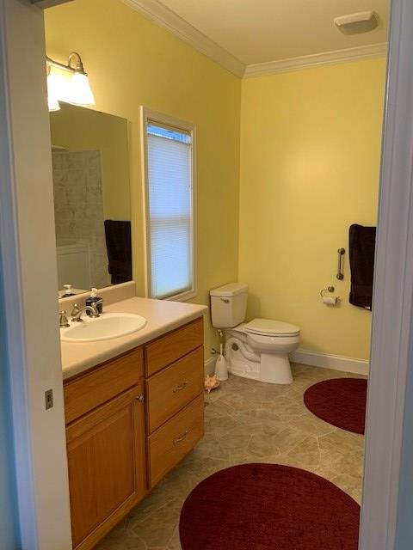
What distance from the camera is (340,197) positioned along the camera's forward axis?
3547 millimetres

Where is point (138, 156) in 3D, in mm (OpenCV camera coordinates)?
(-411, -710, 2553)

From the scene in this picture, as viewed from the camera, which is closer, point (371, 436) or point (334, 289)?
point (371, 436)

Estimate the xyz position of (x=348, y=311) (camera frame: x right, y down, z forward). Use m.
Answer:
(1.21, 0.31, 3.64)

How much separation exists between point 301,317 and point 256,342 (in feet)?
2.08

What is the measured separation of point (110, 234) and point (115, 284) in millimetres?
294

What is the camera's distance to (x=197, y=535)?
188 cm

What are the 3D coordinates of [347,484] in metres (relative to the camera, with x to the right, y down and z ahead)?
(0.73, 1.09, 2.21)

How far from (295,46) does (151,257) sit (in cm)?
198

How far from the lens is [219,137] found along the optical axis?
3516 mm

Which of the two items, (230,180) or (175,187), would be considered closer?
(175,187)

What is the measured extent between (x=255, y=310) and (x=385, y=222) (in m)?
3.38

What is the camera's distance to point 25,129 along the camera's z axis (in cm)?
115

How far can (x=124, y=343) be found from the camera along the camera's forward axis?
172 cm

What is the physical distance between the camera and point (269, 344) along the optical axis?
3.39m

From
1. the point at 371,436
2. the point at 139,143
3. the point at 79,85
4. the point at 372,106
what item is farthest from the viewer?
the point at 372,106

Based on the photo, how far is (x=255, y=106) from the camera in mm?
3777

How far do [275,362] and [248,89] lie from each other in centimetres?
239

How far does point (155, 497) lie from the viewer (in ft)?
7.00

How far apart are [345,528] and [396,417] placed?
1491 millimetres

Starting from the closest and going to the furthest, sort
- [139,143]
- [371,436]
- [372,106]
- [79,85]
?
[371,436], [79,85], [139,143], [372,106]

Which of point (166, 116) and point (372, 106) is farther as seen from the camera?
point (372, 106)

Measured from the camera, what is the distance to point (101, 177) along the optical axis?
2.37 metres
